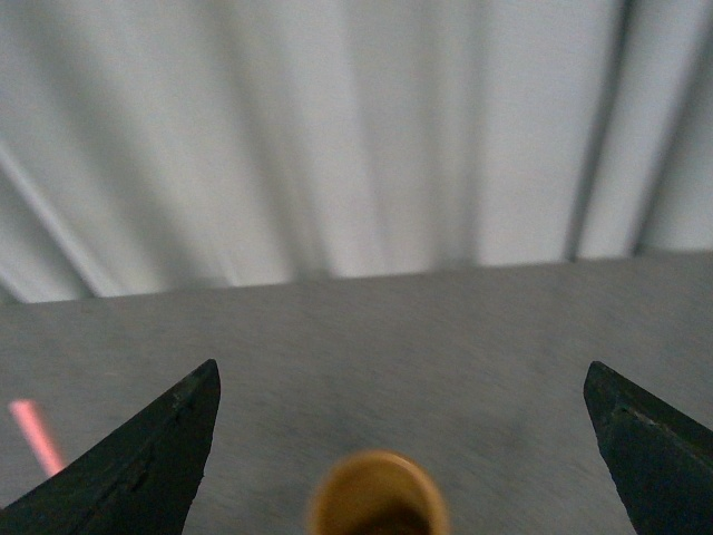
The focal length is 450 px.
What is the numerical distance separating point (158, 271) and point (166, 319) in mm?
81

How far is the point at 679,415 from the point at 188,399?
90mm

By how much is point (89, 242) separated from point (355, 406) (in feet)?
1.306

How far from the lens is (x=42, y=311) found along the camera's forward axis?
0.625m

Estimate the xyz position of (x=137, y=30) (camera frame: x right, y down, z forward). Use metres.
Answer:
(-0.194, -0.214, 0.388)

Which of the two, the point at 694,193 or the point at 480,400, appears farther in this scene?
the point at 694,193

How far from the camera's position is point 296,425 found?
447 mm

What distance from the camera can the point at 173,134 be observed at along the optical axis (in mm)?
456

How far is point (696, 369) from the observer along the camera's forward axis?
43.6cm

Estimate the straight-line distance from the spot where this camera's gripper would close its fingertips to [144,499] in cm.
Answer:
5.3

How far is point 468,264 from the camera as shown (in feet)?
1.960

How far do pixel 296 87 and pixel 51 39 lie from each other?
24.0 cm

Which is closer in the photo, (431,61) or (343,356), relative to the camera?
(431,61)

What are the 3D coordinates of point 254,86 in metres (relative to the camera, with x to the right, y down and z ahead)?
(-0.106, -0.193, 0.456)

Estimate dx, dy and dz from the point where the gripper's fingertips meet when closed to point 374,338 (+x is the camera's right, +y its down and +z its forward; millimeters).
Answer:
(13, 53, 415)

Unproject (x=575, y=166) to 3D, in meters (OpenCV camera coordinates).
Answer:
(0.232, -0.113, 0.469)

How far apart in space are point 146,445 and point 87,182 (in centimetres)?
54.0

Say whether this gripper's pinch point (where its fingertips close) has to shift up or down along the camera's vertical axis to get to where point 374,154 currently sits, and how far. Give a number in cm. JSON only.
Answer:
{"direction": "up", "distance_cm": 14.5}

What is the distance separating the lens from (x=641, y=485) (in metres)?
0.082

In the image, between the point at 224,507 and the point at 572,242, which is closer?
the point at 224,507

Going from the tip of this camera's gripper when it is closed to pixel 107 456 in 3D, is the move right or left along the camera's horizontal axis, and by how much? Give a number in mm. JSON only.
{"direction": "left", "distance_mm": 46}

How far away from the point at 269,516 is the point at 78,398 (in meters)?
0.284

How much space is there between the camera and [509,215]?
1.718ft

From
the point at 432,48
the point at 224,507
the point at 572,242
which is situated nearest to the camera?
the point at 224,507

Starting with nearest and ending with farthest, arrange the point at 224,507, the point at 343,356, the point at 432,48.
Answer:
1. the point at 224,507
2. the point at 432,48
3. the point at 343,356

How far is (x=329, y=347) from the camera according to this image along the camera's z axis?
51.4 centimetres

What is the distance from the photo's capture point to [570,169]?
47.2 centimetres
